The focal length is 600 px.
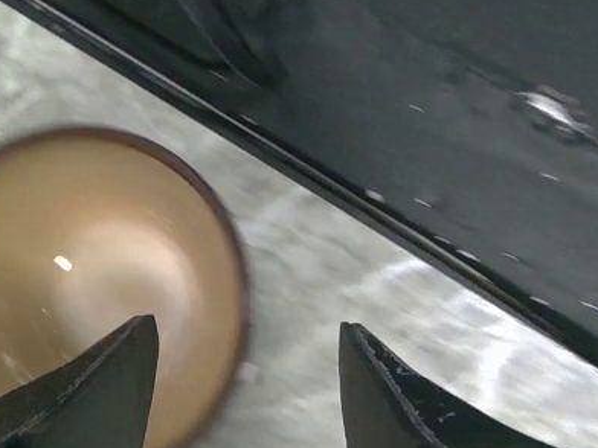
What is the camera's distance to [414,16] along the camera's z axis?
0.237m

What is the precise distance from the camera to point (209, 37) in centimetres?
23.5

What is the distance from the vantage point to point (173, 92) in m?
0.244

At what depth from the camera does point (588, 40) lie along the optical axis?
23.1 cm

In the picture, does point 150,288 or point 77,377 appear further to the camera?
point 150,288

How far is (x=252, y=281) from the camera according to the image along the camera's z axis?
0.762 feet

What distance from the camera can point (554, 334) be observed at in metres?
0.223

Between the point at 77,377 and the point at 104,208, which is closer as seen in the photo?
the point at 77,377

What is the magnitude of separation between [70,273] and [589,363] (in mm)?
203

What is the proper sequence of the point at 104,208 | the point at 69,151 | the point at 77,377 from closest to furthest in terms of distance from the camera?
the point at 77,377
the point at 69,151
the point at 104,208

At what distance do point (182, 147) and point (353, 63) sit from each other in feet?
0.246

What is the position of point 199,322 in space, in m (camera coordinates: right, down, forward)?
(-0.039, 0.038, 0.228)

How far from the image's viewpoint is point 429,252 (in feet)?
0.752

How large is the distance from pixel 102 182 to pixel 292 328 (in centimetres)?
8.9

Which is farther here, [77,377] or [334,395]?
[334,395]

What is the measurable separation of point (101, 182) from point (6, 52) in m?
0.098

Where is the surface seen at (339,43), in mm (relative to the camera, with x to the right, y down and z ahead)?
(16, -70, 239)

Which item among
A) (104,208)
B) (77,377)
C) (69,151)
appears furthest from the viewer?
(104,208)

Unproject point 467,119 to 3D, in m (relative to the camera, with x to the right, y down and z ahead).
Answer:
(0.063, -0.039, 0.232)

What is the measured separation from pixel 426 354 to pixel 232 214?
3.62 inches

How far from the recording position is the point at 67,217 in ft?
0.704

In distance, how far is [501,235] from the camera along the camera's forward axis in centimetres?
22.7

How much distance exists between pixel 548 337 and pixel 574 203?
0.051 metres
